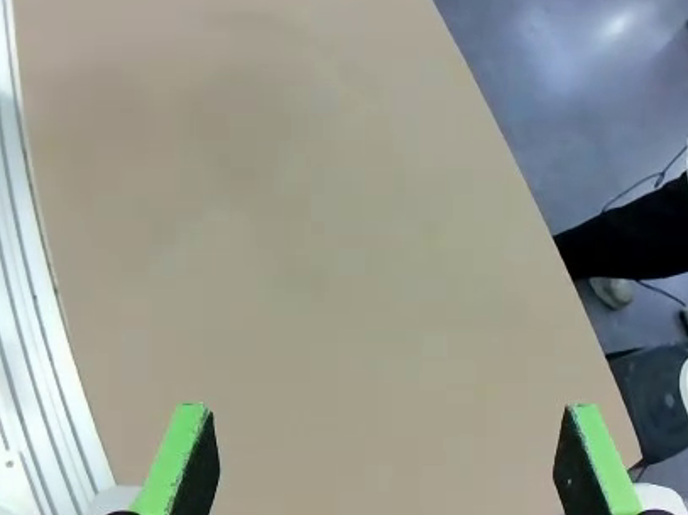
What depth would a depth sensor at the camera report for the spot at pixel <16, 0>? A rough figure will do.
~680 millimeters

Figure out whether the spot at pixel <234, 43> or the spot at pixel <595, 134> is nearer the camera.
The spot at pixel <234, 43>

What's the depth of the spot at pixel <112, 49> in this frame? A rough figure will do.
~694 millimeters

Depth of the spot at pixel <156, 53> from the viewer? A rough figure will do.
~709 millimeters

